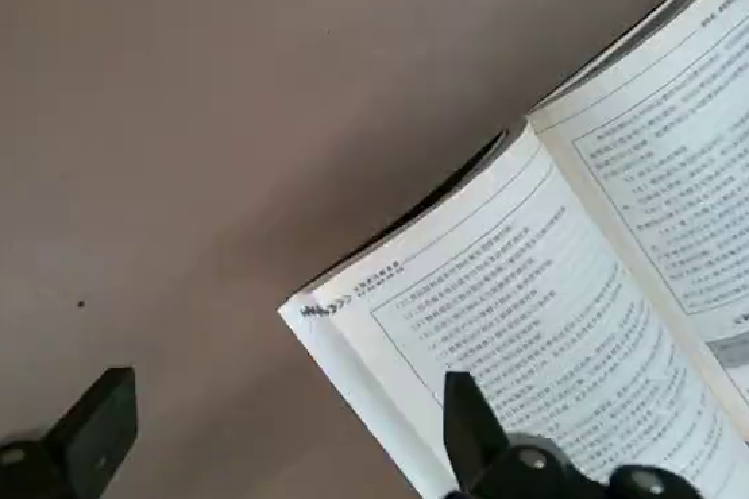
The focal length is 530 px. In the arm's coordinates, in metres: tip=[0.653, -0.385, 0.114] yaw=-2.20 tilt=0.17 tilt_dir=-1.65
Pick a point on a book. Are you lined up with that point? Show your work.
Book: at (575, 269)
Spot straight below the gripper: (275, 297)
Error right in the image ≈ 0.143 m
Error up in the image ≈ 0.018 m
Image right, in the arm's axes = (cos(yaw), sin(yaw)) = (cos(-2.20), sin(-2.20)) = (-0.589, -0.808)
Image up, in the arm's axes = (-sin(yaw), cos(yaw)) = (0.808, -0.589)
Move = error right × image right + error up × image up = 0.143 × (-0.589, -0.808) + 0.018 × (0.808, -0.589) = (-0.070, -0.126) m
Target = tip + move = (0.653, -0.385) + (-0.070, -0.126) = (0.583, -0.511) m
Distance to move = √((-0.070)² + (-0.126)²) = 0.144 m
Lined up (within 0.02 m)? 0.144 ≥ 0.02, so no
